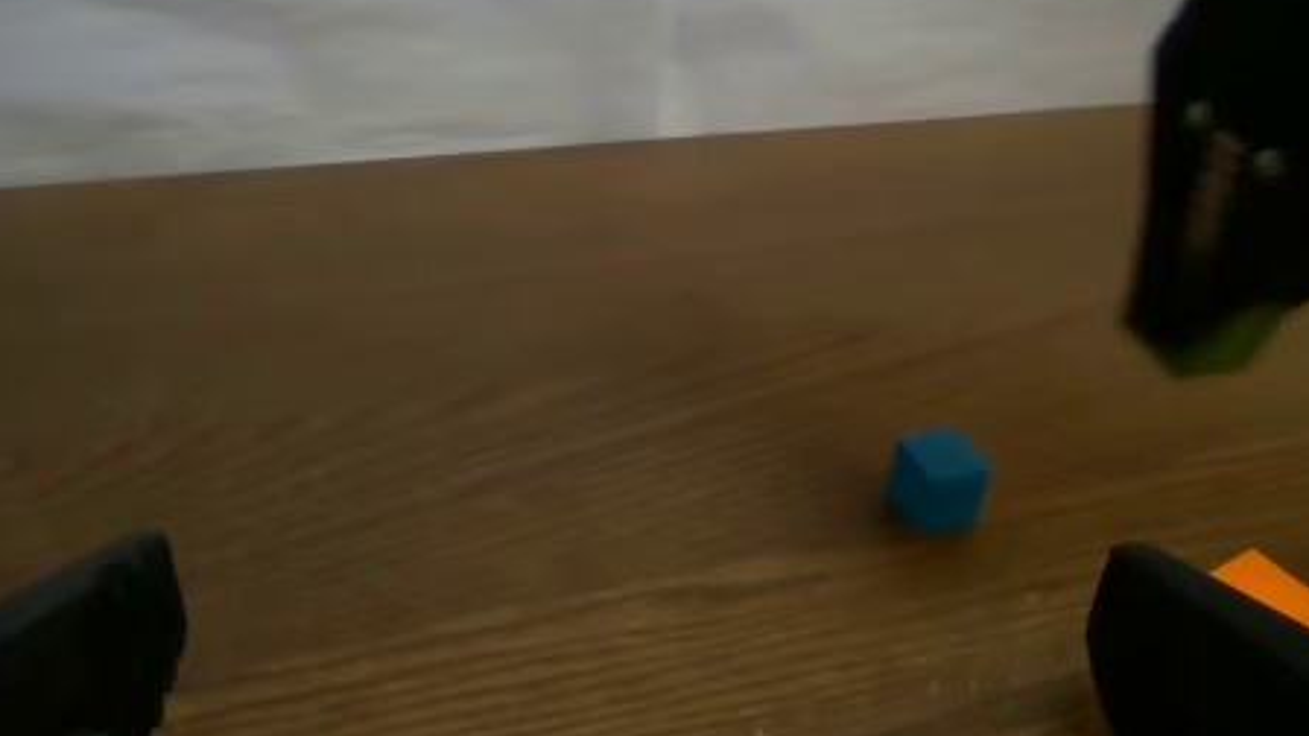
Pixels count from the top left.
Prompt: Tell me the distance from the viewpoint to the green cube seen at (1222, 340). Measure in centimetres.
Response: 25.9 centimetres, roughly.

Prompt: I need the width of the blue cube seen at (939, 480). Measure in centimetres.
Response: About 3.8 centimetres.

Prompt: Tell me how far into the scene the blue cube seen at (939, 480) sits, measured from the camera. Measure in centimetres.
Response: Somewhere near 35.1 centimetres.

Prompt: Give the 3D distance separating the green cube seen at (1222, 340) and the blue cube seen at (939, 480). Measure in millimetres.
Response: It comes to 120 millimetres.

